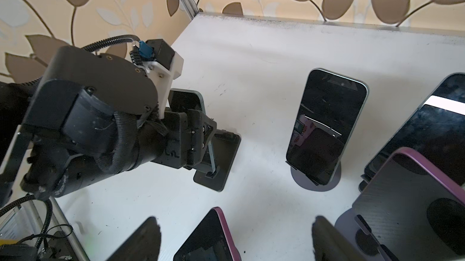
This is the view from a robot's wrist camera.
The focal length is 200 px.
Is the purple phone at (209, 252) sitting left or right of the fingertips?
Left.
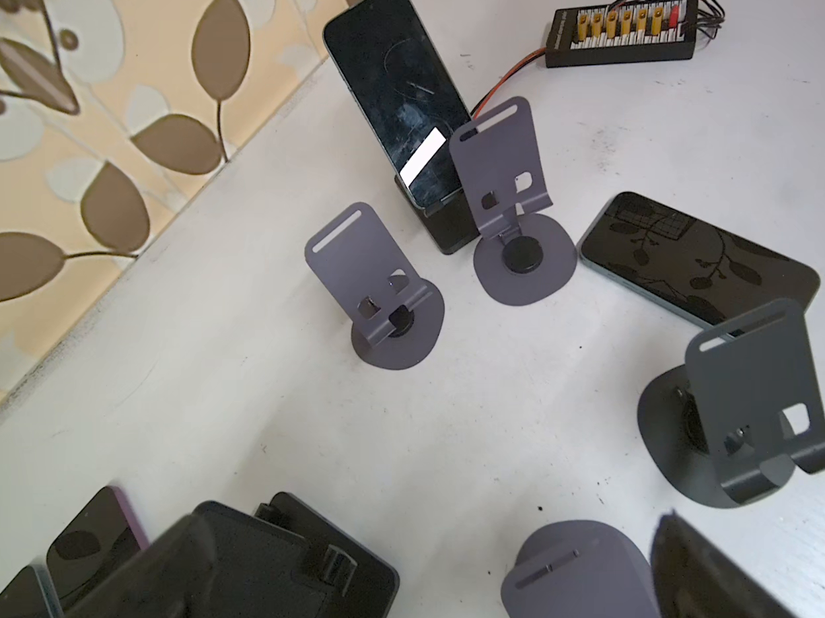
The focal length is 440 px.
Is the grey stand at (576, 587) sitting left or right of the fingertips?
Right.
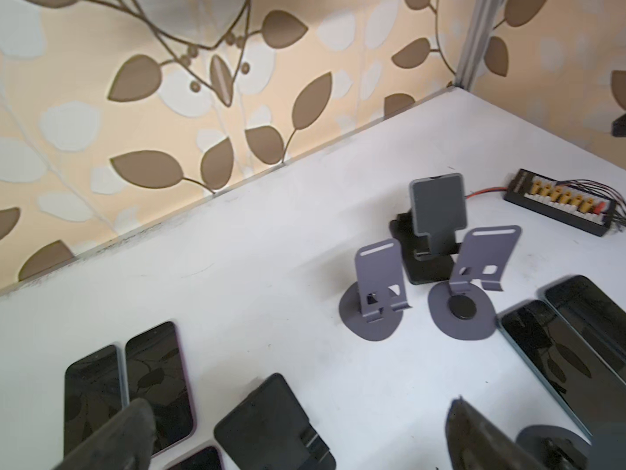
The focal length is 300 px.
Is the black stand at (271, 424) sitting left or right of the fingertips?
Left.
